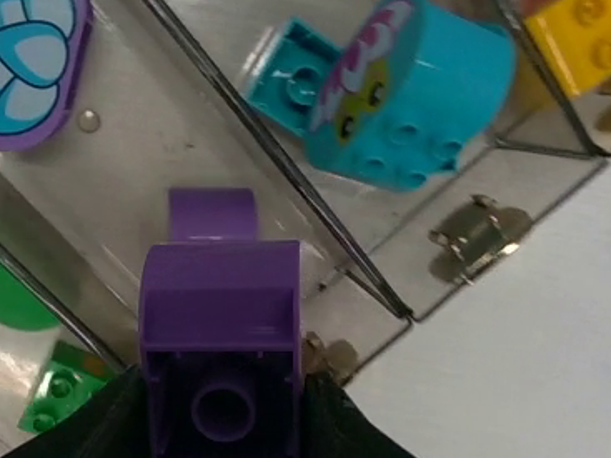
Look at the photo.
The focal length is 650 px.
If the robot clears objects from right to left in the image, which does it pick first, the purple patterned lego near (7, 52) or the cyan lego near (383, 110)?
The cyan lego
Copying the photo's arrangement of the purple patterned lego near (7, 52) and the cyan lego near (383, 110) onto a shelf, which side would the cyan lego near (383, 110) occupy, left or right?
Right
